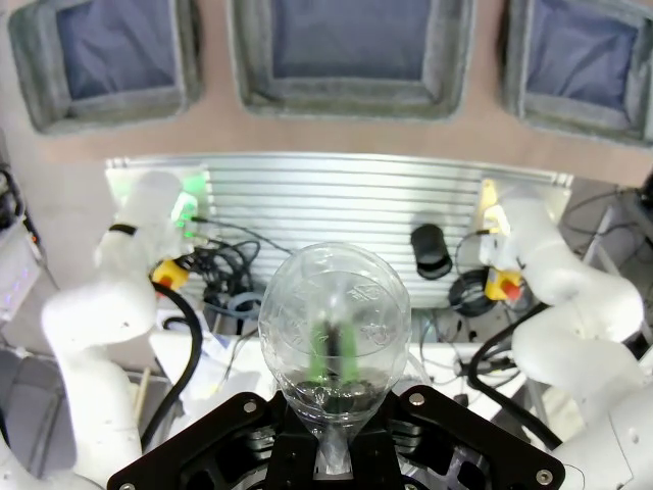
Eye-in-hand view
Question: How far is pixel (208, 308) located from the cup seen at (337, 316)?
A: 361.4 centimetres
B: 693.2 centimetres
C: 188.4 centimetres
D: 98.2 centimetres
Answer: D

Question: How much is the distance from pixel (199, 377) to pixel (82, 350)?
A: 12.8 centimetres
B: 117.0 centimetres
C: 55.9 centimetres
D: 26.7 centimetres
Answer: C

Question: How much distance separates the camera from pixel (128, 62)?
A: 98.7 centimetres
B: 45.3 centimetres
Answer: B

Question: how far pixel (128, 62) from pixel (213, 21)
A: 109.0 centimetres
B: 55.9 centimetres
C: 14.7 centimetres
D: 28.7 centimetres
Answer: C

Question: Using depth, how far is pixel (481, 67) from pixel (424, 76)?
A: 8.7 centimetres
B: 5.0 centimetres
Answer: A

